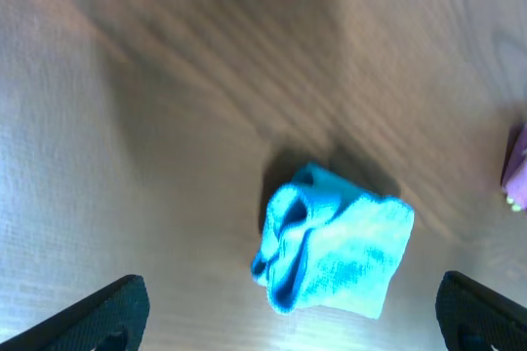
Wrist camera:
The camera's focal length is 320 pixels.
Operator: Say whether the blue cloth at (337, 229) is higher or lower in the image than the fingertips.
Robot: higher
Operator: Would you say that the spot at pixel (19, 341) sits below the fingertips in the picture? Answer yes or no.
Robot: yes
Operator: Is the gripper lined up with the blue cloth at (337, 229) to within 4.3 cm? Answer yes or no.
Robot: no
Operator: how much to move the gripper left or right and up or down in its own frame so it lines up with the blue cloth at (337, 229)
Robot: right 3.8 cm; down 6.8 cm
